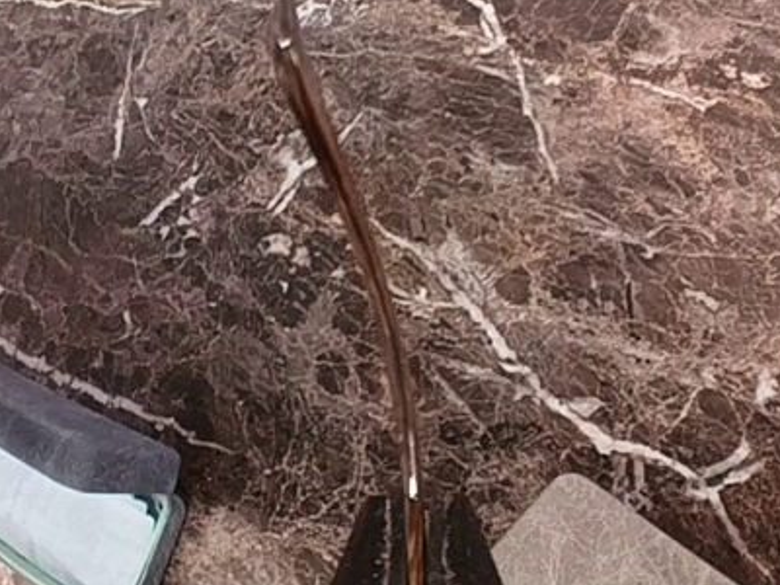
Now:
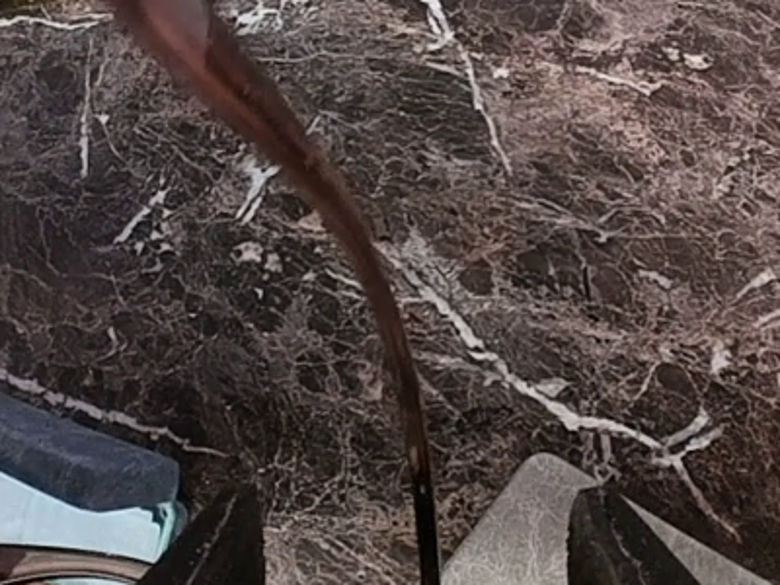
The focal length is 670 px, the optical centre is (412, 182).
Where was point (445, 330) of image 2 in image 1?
[476, 338]
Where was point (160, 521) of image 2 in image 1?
[155, 514]
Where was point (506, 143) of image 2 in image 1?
[553, 150]
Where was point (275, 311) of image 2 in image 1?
[299, 306]
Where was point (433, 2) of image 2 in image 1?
[487, 7]
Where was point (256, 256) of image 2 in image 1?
[284, 249]
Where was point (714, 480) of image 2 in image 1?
[752, 518]
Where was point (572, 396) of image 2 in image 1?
[606, 418]
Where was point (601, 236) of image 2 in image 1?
[648, 252]
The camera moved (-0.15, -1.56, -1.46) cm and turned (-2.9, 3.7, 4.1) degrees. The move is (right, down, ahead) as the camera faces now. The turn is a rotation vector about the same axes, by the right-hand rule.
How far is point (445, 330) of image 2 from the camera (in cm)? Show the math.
Same point in image 1: (476, 338)
Lens distortion: small
Corrected for the turn = (476, 338) rotated by (2.9, -3.7, -4.1) degrees = (442, 299)
Parallax in y = 299 - 330 = -31 px
Pixels from centre = 299 - 182 = 117 px
Depth = (focal length * move down - pixels from centre * move ahead) / parallax = (670 * (-1.56) - 117 * (-1.46)) / (-31) = (-1045.2 - (-170.82)) / (-31) = -874.38 / (-31) = 28.2 cm
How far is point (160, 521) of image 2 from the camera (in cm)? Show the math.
Same point in image 1: (155, 514)
Lens distortion: too large to triangulate
Depth by eye ~ 24.8 cm
